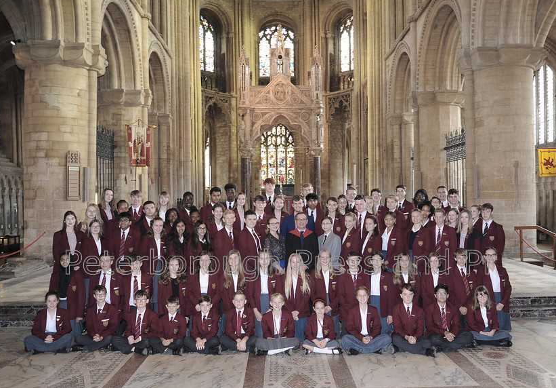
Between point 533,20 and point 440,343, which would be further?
point 533,20

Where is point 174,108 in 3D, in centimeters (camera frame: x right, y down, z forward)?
(-391, -323, 1871)

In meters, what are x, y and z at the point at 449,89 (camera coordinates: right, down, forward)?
(5.00, -3.05, 14.45)

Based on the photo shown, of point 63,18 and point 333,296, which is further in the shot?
point 63,18

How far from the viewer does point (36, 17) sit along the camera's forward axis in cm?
944

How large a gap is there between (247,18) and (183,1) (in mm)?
8913

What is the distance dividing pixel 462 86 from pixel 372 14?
23.9ft

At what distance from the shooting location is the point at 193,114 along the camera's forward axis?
75.2 feet

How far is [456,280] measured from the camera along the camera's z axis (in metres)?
5.83

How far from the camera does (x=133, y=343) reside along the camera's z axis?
537cm

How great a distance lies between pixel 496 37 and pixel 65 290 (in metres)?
9.64

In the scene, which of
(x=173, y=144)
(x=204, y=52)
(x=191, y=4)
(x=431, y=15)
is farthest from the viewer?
(x=204, y=52)

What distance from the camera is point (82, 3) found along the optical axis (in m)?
9.73

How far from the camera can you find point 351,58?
2945 centimetres

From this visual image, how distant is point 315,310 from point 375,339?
711 mm

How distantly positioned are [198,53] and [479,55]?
53.8ft

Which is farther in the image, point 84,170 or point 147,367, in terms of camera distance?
point 84,170

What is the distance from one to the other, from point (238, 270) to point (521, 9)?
8611mm

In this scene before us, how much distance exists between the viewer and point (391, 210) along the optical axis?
298 inches

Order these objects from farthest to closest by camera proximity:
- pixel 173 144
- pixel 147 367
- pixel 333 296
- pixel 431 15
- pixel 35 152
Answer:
1. pixel 173 144
2. pixel 431 15
3. pixel 35 152
4. pixel 333 296
5. pixel 147 367

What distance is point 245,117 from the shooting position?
73.3 feet

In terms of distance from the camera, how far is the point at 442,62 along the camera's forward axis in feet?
46.8

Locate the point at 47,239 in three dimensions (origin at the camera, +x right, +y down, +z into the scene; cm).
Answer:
(-445, 87, 956)
